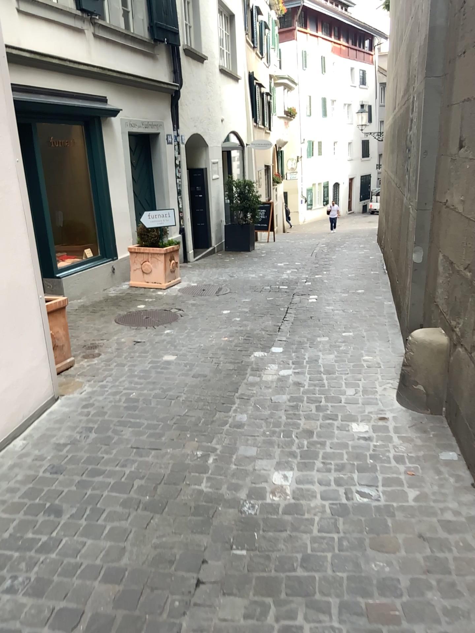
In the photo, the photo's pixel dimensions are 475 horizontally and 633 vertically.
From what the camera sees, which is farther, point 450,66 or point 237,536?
point 450,66

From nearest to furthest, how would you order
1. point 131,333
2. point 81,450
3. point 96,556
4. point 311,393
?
point 96,556 < point 81,450 < point 311,393 < point 131,333

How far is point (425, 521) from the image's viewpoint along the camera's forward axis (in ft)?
7.23

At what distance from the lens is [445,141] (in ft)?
11.0

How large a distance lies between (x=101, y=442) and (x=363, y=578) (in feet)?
5.38

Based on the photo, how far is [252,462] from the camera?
9.04ft

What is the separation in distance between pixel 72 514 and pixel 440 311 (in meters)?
2.56

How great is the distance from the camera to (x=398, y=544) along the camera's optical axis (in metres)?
2.08

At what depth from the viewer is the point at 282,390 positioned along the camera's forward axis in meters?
3.64

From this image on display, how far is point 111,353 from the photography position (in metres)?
4.43

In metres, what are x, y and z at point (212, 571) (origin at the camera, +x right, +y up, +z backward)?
(-0.09, -1.00, -2.00)

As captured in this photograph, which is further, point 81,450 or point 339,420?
point 339,420

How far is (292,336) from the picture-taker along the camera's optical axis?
4.82 meters

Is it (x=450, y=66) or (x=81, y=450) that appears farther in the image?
(x=450, y=66)

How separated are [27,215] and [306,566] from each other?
8.03 feet

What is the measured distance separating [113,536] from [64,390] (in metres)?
1.64

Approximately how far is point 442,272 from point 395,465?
144 cm

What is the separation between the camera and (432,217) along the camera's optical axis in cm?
358

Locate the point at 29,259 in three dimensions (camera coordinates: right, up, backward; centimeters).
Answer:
(-122, 29, -310)

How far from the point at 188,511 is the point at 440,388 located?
169 cm

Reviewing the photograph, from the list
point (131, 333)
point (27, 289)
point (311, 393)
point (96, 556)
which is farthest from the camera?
point (131, 333)

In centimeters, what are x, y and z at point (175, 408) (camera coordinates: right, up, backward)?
(-39, -64, -342)

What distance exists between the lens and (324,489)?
2480mm
